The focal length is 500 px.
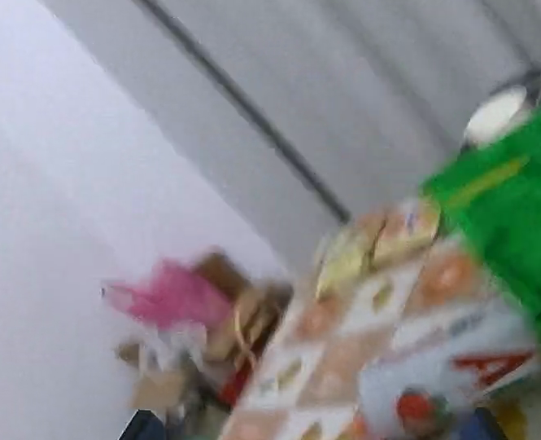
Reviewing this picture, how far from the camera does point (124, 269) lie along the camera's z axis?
169.9 centimetres

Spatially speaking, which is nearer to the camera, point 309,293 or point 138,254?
point 309,293

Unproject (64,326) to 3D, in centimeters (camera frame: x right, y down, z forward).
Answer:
(-68.7, 32.9, 154.4)

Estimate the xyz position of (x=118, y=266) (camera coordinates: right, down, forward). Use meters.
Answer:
(-0.537, 0.150, 1.717)

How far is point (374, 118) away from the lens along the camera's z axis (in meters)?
1.30

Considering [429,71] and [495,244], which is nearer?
[495,244]

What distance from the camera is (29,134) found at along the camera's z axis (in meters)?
1.49

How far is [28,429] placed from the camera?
1.36 meters

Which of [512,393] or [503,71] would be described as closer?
[512,393]

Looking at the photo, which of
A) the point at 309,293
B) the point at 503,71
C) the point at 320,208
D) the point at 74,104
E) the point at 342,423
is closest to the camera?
the point at 342,423

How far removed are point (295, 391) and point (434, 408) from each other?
9.98 inches

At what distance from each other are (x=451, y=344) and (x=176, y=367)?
115.5cm

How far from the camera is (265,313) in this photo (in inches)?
53.64

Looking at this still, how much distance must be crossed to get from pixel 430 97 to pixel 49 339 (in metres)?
1.34

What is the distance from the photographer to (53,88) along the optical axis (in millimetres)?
1343

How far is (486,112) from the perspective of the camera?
1.659ft

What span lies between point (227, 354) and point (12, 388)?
747 millimetres

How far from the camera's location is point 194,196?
1.39 m

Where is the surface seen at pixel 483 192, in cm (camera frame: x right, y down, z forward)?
(11.9, -1.8, 26.6)

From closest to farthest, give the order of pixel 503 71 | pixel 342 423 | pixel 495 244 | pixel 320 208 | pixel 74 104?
pixel 495 244 < pixel 342 423 < pixel 503 71 < pixel 74 104 < pixel 320 208

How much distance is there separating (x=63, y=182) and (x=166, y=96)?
0.48 metres

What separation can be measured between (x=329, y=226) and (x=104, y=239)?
2.469 feet

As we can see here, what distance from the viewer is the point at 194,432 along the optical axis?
1.30 meters
